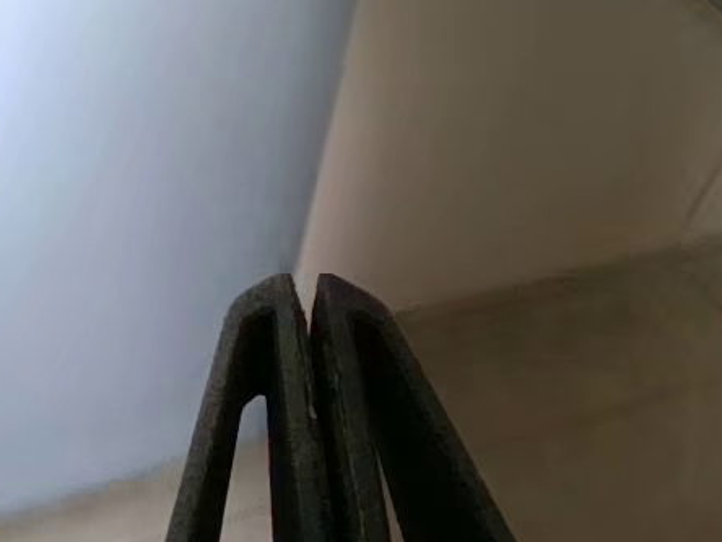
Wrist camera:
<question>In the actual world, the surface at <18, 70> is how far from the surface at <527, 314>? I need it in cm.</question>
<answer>approx. 91.5 cm</answer>
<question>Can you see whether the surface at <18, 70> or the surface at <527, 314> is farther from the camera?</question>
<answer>the surface at <527, 314></answer>
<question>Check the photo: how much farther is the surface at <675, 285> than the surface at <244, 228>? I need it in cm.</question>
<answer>approx. 64.7 cm</answer>
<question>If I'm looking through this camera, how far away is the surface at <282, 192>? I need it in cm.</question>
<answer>approx. 94.0 cm</answer>
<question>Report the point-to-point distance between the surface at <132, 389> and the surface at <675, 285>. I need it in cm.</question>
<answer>approx. 89.0 cm</answer>
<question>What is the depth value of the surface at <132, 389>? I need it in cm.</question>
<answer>approx. 102.9 cm</answer>
